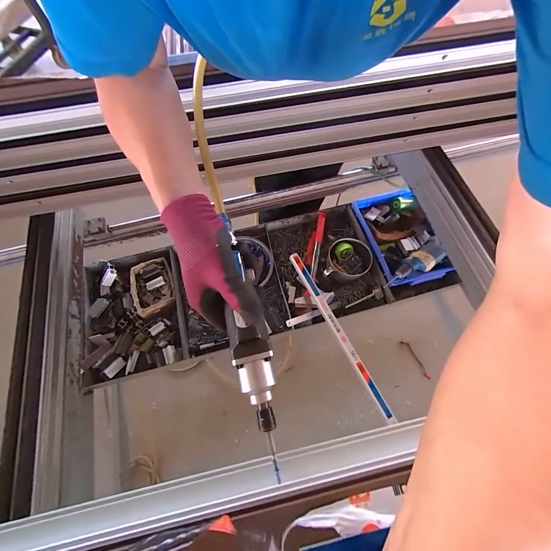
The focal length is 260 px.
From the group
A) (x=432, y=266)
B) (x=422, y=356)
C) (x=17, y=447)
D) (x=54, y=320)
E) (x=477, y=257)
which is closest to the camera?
(x=17, y=447)

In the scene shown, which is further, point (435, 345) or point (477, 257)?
point (435, 345)

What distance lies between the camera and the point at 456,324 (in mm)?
961

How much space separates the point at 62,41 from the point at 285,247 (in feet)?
2.520

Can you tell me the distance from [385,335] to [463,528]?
140.8 cm

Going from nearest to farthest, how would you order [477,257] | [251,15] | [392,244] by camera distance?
1. [251,15]
2. [477,257]
3. [392,244]

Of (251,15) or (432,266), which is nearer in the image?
(251,15)

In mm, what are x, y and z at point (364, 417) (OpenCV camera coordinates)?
(416, 666, 1206)

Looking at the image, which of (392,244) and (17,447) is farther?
(392,244)

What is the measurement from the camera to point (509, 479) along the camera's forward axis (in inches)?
4.94

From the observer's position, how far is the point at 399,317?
1450mm

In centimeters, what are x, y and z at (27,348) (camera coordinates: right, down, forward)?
(-50.3, 14.8, 52.2)

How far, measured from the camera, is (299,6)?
0.631 feet

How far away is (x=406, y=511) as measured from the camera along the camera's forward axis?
171 mm

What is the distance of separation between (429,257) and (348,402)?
2.698ft

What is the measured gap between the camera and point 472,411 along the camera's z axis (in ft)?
0.483

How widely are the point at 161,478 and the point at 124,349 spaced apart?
2.390 feet

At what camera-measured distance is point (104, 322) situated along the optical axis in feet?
2.839

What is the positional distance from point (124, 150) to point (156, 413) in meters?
1.329

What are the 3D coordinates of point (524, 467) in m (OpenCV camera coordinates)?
(0.119, 0.092, 0.123)

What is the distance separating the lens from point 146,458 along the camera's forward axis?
1.147m

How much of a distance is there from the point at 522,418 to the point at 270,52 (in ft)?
1.128

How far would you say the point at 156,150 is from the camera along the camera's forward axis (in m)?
0.305
